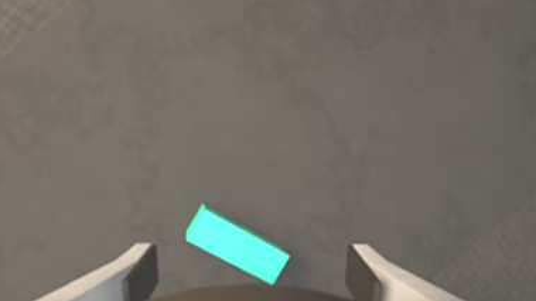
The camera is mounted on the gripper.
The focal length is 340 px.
Should the hand be moved left or right to match up with the surface at 456,112? Right
Which one, up or down in the camera frame, makes the tool point straight at the surface at 456,112? Up
Advance the TCP 20cm along its approach direction: would it remain short of the surface at 456,112? Reply YES or NO. NO
Which way must you shift to be aligned with the surface at 369,147: left or right? Right
What distance lies between the block and the tips of the gripper? 5cm
How far forward must the end effector still travel before its fingertips draw even with the surface at 369,147? 9cm
